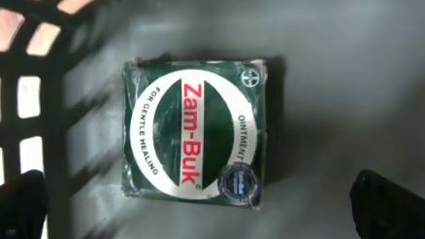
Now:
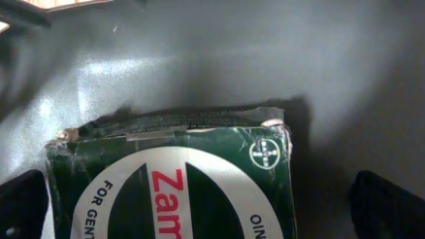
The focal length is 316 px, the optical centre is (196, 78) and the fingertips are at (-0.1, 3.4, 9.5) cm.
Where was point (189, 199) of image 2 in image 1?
[203, 103]
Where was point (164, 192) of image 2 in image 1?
[189, 97]
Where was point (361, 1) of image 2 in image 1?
out of view
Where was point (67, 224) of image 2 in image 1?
[131, 111]
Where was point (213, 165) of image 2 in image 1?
[220, 83]
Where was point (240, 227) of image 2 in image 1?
[232, 122]
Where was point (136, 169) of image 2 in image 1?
[175, 81]
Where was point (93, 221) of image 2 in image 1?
[146, 111]
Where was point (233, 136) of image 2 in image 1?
[233, 67]
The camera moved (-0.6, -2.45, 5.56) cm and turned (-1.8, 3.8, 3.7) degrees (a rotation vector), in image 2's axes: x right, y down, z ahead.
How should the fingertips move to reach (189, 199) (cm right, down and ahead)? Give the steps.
In image 1: (203, 103)
Lens distortion: small
Corrected for the turn = (203, 103) rotated by (1.8, -3.8, -3.7) degrees = (183, 93)
Parallax in y = 93 − 199 = -106 px
Pixels from centre = 93 − 78 = 15 px
Depth = (focal length × move down − pixels from centre × move ahead) / parallax = (316 × (-2.45) − 15 × 5.56) / (-106) = (-774.2 − 83.4) / (-106) = -857.6 / (-106) = 8.1 cm
Right of the camera = (x − centre x) × depth / focal length = (189 − 196) × 8.1 / 316 = -0.2 cm
Down from the camera = (y − centre y) × depth / focal length = (199 − 78) × 8.1 / 316 = 3.1 cm
Offset = (right, down, depth) − fingertips = (-0.2, 3.1, 8.1) − (-0.1, 3.4, 9.5) = (-0.1, -0.3, -1.4) cm
Between the fingers? yes
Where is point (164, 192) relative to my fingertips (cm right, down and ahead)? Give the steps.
In image 1: (189, 97)
Lens distortion: small
Corrected for the turn = (189, 97) rotated by (1.8, -3.8, -3.7) degrees = (169, 88)
Parallax in y = 88 − 192 = -104 px
Pixels from centre = 88 − 78 = 10 px
Depth = (focal length × move down − pixels from centre × move ahead) / parallax = (316 × (-2.45) − 10 × 5.56) / (-104) = (-774.2 − 55.6) / (-104) = -829.8 / (-104) = 8.0 cm
Right of the camera = (x − centre x) × depth / focal length = (164 − 196) × 8.0 / 316 = -0.8 cm
Down from the camera = (y − centre y) × depth / focal length = (192 − 78) × 8.0 / 316 = 2.9 cm
Offset = (right, down, depth) − fingertips = (-0.8, 2.9, 8.0) − (-0.1, 3.4, 9.5) = (-0.7, -0.5, -1.5) cm
Between the fingers? maybe
